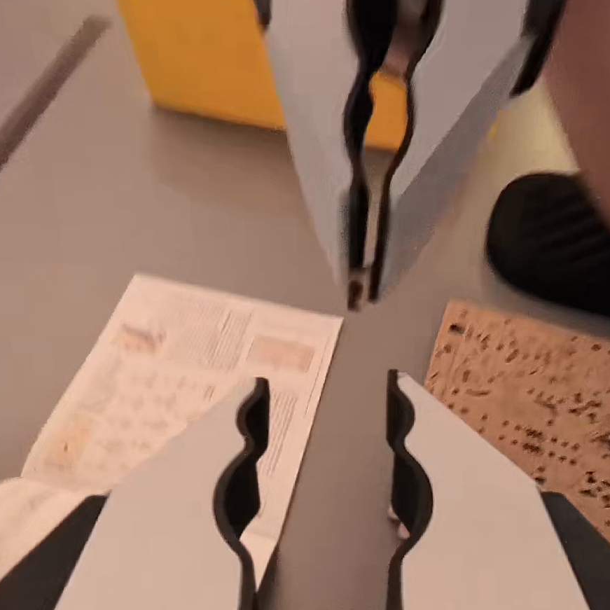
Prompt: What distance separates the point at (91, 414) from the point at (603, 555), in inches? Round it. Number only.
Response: 12

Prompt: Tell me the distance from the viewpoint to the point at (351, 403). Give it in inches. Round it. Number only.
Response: 13

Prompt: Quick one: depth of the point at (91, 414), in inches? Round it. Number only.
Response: 13

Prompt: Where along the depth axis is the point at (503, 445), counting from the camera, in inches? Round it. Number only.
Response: 12

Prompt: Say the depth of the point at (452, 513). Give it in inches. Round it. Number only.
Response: 3

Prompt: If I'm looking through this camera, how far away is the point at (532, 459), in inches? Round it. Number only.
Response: 12

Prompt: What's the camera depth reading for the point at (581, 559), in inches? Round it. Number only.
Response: 3

